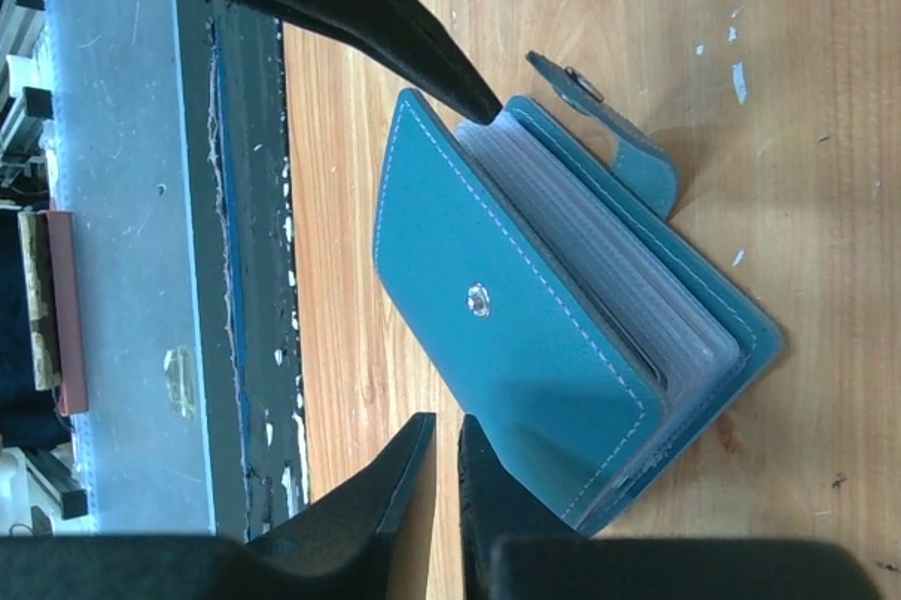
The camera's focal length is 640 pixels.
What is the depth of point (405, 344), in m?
0.239
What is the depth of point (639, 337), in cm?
13.4
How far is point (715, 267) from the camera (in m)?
0.147
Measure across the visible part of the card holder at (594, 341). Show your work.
Real span ≈ 10.0 cm
Opposite edges: (462, 126), (678, 454)
Span in pixels = √((678 − 462)² + (454 − 126)²) = 393 px
